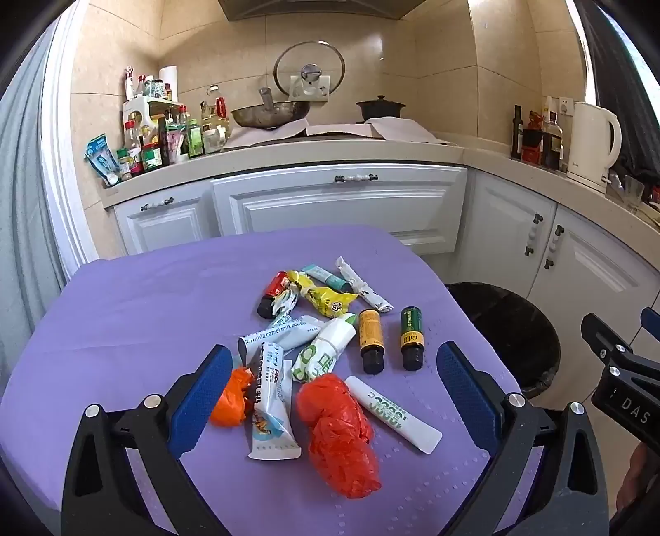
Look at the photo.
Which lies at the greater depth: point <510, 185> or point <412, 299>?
Point <510, 185>
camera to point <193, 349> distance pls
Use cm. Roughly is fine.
25 centimeters
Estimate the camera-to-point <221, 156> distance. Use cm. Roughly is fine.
58 centimeters
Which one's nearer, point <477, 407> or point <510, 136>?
Point <477, 407>
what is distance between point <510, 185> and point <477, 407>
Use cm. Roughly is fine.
73 centimeters
